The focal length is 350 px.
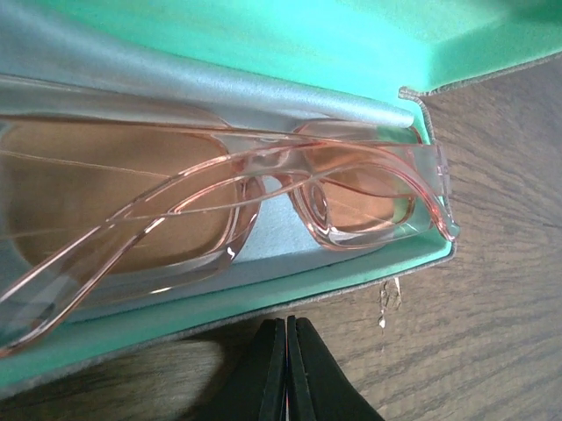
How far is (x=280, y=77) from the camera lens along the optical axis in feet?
0.33

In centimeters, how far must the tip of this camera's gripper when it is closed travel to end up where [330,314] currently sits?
2.4

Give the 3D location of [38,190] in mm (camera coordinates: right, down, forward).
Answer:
(-47, -4, 65)

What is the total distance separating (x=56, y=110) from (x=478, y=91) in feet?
0.78

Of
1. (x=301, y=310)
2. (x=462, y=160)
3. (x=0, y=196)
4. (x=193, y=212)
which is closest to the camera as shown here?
(x=0, y=196)

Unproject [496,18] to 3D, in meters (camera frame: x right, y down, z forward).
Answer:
(0.065, -0.060, 0.105)

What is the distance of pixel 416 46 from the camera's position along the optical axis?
0.11 metres

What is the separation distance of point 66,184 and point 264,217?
0.05 meters

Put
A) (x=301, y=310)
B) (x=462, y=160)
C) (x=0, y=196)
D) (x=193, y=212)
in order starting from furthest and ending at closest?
(x=462, y=160) → (x=301, y=310) → (x=193, y=212) → (x=0, y=196)

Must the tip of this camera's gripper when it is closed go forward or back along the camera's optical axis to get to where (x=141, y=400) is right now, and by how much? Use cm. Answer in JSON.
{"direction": "back", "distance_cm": 1.9}

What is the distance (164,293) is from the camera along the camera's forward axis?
77 mm

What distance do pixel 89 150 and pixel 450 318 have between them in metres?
0.16

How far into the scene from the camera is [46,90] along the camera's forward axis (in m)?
0.07

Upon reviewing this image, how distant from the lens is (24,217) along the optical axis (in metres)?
0.06

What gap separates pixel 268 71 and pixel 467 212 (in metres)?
0.14

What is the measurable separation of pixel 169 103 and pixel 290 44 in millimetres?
40

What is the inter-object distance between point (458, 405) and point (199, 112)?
6.36 inches

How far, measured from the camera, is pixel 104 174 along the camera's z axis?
0.07 m

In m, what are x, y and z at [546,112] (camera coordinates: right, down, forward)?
(0.240, -0.092, 0.311)

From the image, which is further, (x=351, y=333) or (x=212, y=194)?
(x=351, y=333)

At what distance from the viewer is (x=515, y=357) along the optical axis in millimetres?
192

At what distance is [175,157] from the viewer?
0.08 metres

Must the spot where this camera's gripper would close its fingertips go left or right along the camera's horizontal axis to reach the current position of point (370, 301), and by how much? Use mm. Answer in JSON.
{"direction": "right", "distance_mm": 31}

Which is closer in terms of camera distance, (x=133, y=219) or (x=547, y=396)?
(x=133, y=219)

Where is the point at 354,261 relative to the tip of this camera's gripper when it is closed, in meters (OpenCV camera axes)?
(0.022, -0.019, 0.016)

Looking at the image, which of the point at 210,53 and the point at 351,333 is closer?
the point at 210,53

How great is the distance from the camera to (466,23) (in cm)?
10.7
